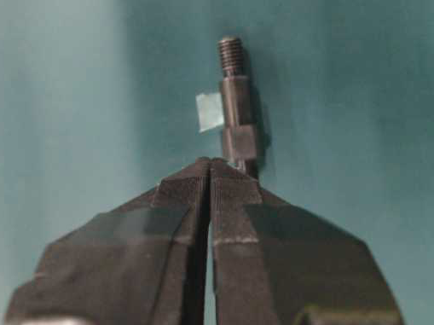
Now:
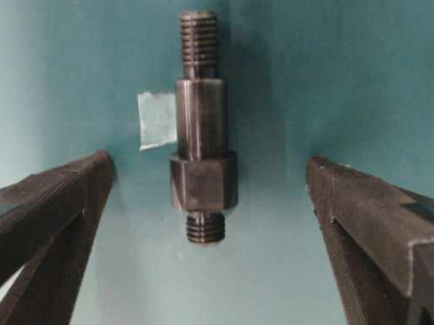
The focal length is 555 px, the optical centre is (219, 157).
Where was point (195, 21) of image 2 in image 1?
[227, 42]
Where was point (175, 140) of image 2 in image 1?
[222, 121]
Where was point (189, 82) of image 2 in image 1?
[227, 78]
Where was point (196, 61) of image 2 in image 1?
[230, 66]
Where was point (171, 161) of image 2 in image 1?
[221, 132]
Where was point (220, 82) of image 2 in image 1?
[246, 77]
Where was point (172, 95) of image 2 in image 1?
[218, 94]
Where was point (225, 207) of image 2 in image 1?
[257, 155]
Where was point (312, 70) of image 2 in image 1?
[305, 68]
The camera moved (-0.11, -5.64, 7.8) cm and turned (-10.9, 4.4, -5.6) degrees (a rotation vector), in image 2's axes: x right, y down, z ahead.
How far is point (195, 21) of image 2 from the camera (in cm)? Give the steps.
In image 1: (227, 42)
Lens distortion: small
With the camera's turn undone = (227, 42) rotated by (10.9, -4.4, 5.6) degrees = (201, -75)
Parallax in y = -75 - 21 = -96 px
Pixels from centre = -75 - 157 = -232 px
Depth = (focal length * move down - pixels from centre * move ahead) / parallax = (555 * (-5.64) - (-232) * 7.8) / (-96) = (-3130.2 - (-1809.6)) / (-96) = -1320.6 / (-96) = 13.8 cm
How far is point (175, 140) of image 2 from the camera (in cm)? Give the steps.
In image 1: (222, 121)
Lens distortion: small
With the camera's turn undone = (222, 121) rotated by (10.9, -4.4, 5.6) degrees = (188, 11)
Parallax in y = 11 - 140 = -129 px
Pixels from centre = 11 - 157 = -146 px
Depth = (focal length * move down - pixels from centre * move ahead) / parallax = (555 * (-5.64) - (-146) * 7.8) / (-129) = (-3130.2 - (-1138.8)) / (-129) = -1991.4 / (-129) = 15.4 cm
